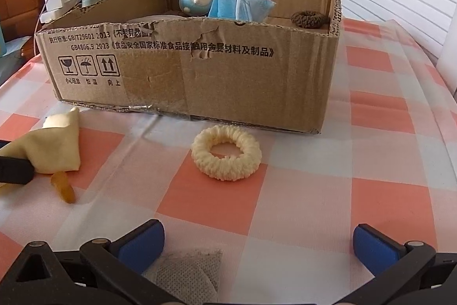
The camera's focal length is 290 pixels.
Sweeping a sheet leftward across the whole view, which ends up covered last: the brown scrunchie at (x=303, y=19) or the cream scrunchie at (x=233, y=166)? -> the cream scrunchie
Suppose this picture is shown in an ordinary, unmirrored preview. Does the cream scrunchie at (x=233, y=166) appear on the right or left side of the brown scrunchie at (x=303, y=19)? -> left
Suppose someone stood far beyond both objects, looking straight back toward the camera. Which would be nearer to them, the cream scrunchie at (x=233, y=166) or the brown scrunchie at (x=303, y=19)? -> the brown scrunchie
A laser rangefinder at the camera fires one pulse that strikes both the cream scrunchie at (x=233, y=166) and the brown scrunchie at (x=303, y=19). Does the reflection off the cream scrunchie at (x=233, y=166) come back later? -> no
